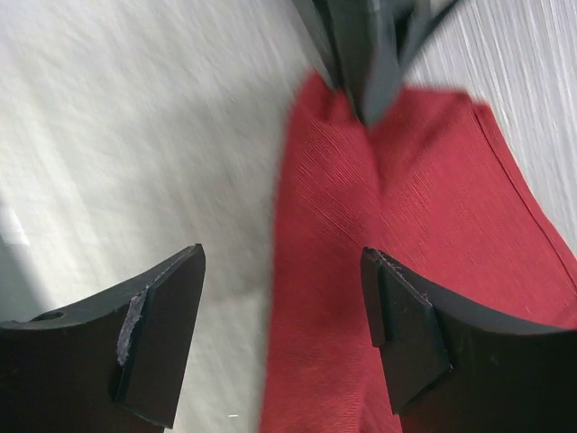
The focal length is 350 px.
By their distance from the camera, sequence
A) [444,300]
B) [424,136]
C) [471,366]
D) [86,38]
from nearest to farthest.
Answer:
1. [471,366]
2. [444,300]
3. [86,38]
4. [424,136]

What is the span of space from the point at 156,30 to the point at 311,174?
10.2cm

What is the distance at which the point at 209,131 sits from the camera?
0.581ft

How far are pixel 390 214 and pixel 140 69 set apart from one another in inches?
5.95

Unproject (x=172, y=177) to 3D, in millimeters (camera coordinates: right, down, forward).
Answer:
(-58, -19, 175)

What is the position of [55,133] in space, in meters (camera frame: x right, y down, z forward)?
(-0.108, -0.038, 0.161)

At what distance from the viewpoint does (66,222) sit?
0.166 metres

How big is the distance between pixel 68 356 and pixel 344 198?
5.62 inches

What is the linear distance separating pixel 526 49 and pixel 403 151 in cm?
10.7

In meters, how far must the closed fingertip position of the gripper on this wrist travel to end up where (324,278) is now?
0.043

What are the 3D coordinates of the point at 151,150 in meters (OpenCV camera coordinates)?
(-0.067, -0.032, 0.171)

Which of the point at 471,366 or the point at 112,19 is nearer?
the point at 471,366

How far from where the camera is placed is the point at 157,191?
174 millimetres

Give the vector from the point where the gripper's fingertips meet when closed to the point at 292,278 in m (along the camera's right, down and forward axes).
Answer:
(0.004, 0.015, 0.038)

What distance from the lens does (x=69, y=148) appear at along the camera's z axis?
0.535 ft

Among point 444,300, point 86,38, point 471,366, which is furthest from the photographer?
point 86,38

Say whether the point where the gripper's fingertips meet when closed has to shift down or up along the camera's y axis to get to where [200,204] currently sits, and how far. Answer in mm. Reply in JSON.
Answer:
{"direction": "up", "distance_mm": 24}

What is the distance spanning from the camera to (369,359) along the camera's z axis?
0.193m

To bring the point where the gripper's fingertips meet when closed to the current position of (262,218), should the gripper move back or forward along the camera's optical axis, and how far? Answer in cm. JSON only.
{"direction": "forward", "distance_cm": 3.8}

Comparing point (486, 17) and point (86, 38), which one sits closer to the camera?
point (86, 38)

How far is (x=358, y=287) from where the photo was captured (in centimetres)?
18.5

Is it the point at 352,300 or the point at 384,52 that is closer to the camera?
the point at 384,52

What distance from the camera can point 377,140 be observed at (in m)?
0.198

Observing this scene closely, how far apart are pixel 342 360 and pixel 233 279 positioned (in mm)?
72

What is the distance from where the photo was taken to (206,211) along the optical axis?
0.180 meters

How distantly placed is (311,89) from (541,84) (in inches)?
6.08

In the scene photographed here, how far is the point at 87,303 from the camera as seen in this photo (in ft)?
0.280
